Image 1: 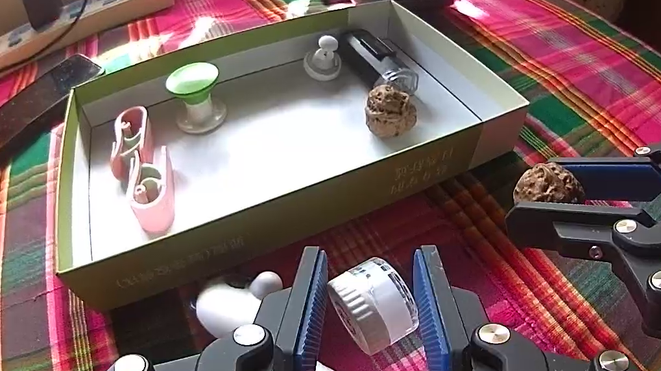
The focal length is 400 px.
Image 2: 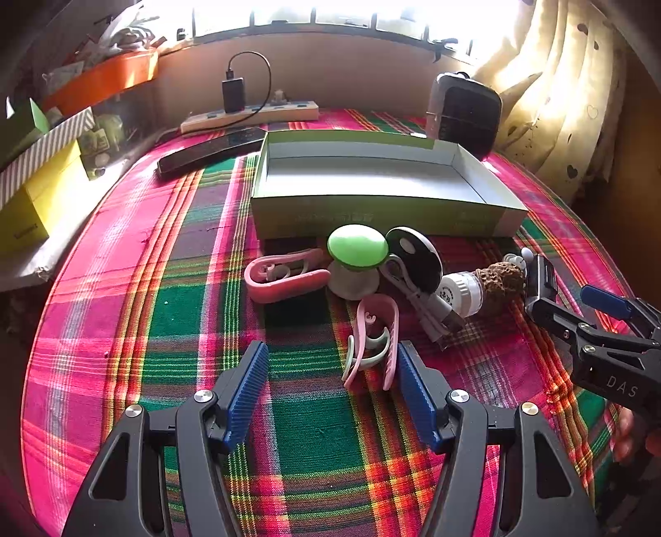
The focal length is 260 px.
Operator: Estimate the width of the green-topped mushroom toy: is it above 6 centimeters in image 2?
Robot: no
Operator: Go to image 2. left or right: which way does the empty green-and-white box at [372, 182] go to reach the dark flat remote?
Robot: left
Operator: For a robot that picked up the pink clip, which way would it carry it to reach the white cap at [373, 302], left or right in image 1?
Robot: right
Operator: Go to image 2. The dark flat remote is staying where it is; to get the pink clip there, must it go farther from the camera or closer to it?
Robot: farther
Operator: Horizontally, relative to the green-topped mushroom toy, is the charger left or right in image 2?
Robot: left
